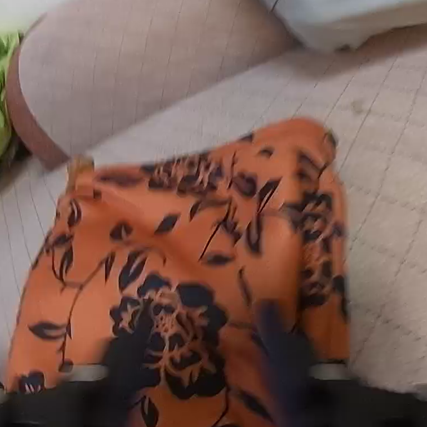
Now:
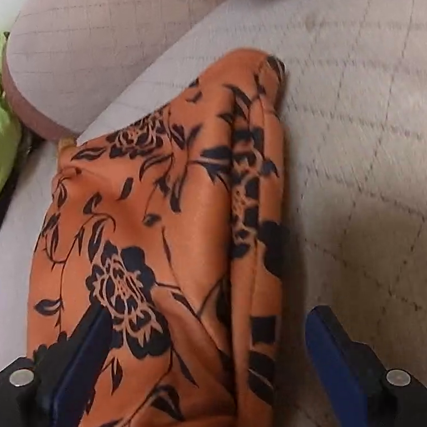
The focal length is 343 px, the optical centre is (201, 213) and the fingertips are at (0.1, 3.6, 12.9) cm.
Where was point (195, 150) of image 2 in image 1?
[272, 202]
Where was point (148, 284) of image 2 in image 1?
[216, 323]
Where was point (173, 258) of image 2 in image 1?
[254, 300]
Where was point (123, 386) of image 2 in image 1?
[163, 426]
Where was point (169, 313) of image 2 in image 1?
[242, 353]
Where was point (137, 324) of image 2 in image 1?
[181, 363]
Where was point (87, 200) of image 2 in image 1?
[112, 227]
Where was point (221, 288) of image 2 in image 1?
[295, 332]
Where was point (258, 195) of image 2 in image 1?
[330, 253]
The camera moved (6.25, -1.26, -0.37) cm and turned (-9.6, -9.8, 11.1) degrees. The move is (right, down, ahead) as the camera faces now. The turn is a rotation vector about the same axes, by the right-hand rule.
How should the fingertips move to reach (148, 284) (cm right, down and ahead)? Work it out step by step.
Same point in image 1: (216, 323)
Lens distortion: small
With the camera's turn undone = (216, 323) rotated by (9.6, 9.8, -11.1) degrees = (289, 254)
Parallax in x = 289 - 148 = 141 px
Pixels from centre = 289 - 201 = 88 px
Depth = (focal length × move right - pixels from centre × move ahead) / parallax = (343 × 6.25 - 88 × (-0.37)) / 141 = (2143.75 - (-32.56)) / 141 = 2176.31 / 141 = 15.4 cm
Right of the camera ≈ -2.5 cm
Down from the camera ≈ 3.3 cm
From the fingertips = (right, down, depth) - fingertips = (-2.5, 3.3, 15.4) - (0.1, 3.6, 12.9) = (-2.6, -0.3, 2.5) cm
Between the fingers? no
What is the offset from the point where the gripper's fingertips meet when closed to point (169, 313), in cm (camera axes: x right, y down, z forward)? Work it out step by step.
Same point in image 1: (242, 353)
Lens distortion: large, but it has little effect on this depth
With the camera's turn undone = (242, 353) rotated by (9.6, 9.8, -11.1) degrees = (320, 278)
Parallax in x = 320 - 169 = 151 px
Pixels from centre = 320 - 201 = 119 px
Depth = (focal length × move right - pixels from centre × move ahead) / parallax = (343 × 6.25 - 119 × (-0.37)) / 151 = (2143.75 - (-44.03)) / 151 = 2187.78 / 151 = 14.5 cm
Right of the camera = (x - centre x) × depth / focal length = (169 - 201) × 14.5 / 343 = -1.4 cm
Down from the camera = (y - centre y) × depth / focal length = (313 - 213) × 14.5 / 343 = 4.2 cm
From the fingertips = (right, down, depth) - fingertips = (-1.4, 4.2, 14.5) - (0.1, 3.6, 12.9) = (-1.5, 0.6, 1.6) cm
Between the fingers? maybe
